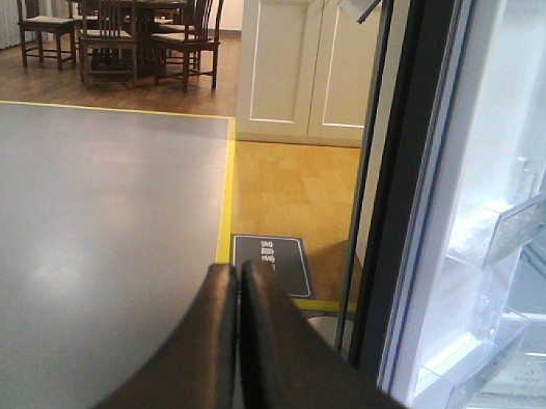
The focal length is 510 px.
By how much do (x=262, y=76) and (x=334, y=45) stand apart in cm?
50.6

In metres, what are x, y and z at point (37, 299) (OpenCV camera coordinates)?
(-0.793, 0.321, 1.714)

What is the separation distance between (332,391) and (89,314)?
173.8 cm

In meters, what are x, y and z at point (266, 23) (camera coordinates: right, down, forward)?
(-0.041, -1.155, 3.220)

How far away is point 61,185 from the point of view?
8.506ft

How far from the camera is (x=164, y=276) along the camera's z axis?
190.0cm

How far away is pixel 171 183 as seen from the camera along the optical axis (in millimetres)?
2719

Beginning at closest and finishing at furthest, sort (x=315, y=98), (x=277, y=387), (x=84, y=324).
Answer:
(x=277, y=387) → (x=84, y=324) → (x=315, y=98)

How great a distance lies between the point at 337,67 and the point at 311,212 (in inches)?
49.47

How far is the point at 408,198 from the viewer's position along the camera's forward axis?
2.332 ft

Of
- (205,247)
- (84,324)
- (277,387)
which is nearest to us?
(277,387)

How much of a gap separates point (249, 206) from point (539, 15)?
73.69 inches

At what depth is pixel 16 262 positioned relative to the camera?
1917 millimetres

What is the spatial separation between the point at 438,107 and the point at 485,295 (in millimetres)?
457

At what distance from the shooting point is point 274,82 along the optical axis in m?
3.393

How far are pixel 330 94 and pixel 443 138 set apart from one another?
2822 mm

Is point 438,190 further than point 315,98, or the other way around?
point 315,98

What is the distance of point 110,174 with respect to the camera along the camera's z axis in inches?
109.03

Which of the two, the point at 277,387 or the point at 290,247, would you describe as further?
the point at 290,247

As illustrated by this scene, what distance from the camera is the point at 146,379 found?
2.83 inches

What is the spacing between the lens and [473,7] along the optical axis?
0.610 metres

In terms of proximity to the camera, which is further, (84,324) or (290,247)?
(290,247)

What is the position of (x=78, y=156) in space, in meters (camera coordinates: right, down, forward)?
(-1.161, -0.288, 2.994)
